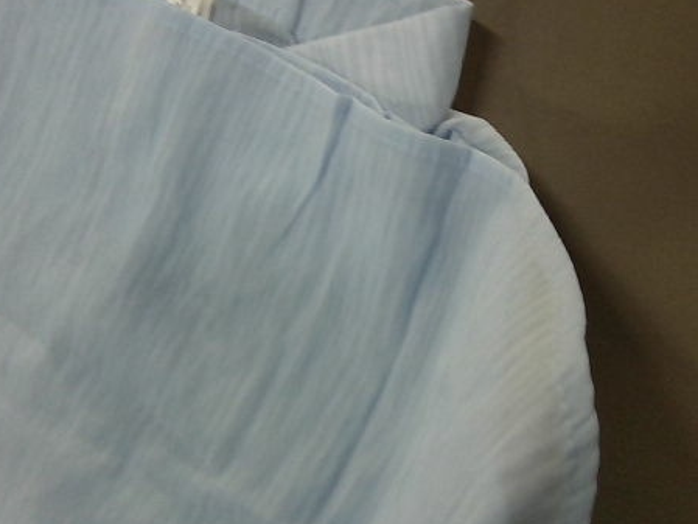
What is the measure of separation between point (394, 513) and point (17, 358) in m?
0.17

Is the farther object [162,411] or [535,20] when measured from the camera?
[162,411]

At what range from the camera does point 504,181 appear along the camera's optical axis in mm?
246

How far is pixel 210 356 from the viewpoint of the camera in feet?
0.93

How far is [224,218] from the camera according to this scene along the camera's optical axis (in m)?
0.28

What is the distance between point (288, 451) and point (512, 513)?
121 mm

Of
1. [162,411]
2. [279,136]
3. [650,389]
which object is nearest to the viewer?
[650,389]

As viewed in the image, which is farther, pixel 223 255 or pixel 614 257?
pixel 223 255

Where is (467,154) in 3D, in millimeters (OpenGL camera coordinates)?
(41, 37, -247)

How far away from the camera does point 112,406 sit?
30.0 cm

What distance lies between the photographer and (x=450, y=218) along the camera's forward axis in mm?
251

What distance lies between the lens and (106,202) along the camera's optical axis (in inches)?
11.72

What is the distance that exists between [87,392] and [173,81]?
0.13 meters

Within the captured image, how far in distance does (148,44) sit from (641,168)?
0.20 metres

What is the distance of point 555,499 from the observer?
0.17 meters

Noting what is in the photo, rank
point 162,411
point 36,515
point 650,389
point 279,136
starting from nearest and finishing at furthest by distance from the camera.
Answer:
point 650,389 < point 279,136 < point 162,411 < point 36,515

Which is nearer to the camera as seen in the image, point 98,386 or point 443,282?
point 443,282

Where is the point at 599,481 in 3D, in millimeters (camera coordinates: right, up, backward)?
(84, -74, -242)

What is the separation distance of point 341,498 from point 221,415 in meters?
0.06

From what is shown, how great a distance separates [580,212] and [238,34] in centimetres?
14.6

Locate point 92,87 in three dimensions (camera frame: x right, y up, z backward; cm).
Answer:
(-10.6, 7.2, -30.0)

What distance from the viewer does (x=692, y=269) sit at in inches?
9.08

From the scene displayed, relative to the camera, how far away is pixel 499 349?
0.664 ft
